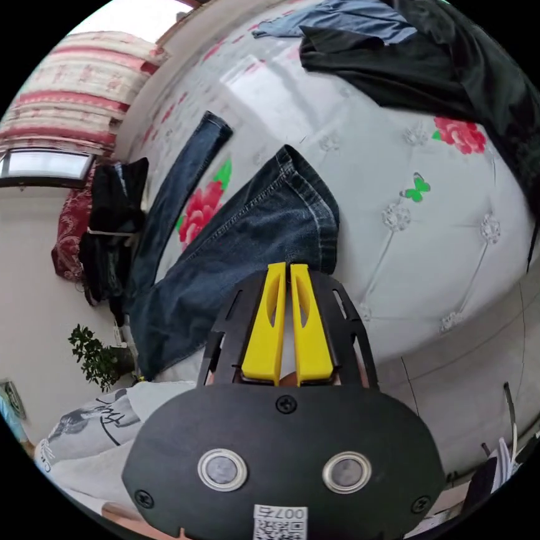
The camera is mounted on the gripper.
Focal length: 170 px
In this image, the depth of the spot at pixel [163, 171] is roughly 20.5 inches.
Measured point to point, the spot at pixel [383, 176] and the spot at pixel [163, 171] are 27.2 inches apart.
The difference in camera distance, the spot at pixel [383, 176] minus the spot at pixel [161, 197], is -12.4 inches.
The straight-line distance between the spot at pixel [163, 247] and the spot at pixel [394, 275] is 21.0 inches.
